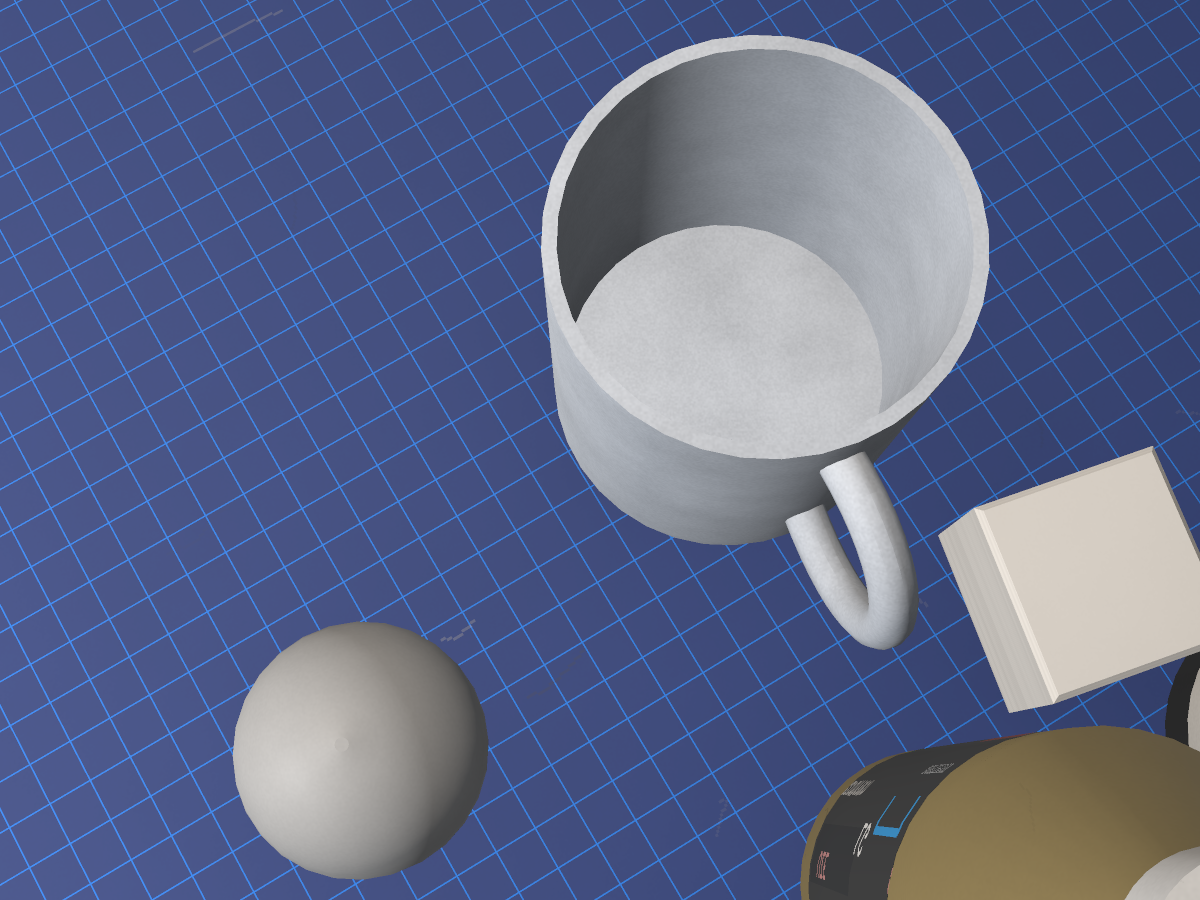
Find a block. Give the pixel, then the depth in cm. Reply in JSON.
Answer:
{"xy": [1079, 580], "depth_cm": 34.3}

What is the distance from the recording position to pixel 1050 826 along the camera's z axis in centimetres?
22.6

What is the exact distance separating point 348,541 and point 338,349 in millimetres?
50

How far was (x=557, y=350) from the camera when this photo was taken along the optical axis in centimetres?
31.8

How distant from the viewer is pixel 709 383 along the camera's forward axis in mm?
390

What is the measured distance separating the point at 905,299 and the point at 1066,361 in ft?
0.21

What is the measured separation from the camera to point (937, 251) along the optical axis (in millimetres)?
325

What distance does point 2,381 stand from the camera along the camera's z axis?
39.4 cm

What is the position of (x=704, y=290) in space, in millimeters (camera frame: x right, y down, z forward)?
(27, -41, 396)

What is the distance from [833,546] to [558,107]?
14.2 centimetres

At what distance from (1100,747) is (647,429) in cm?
10.0

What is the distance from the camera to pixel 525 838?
14.55 inches

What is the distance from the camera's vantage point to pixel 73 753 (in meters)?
0.37

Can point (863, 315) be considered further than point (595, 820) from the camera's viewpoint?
Yes

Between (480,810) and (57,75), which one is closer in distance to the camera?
(480,810)

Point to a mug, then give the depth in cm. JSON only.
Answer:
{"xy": [762, 301], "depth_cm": 39.5}

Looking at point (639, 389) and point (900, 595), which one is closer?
point (900, 595)

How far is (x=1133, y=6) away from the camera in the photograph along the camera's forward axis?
0.42m

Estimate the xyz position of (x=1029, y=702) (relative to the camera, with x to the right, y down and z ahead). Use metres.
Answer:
(0.099, 0.058, 0.356)
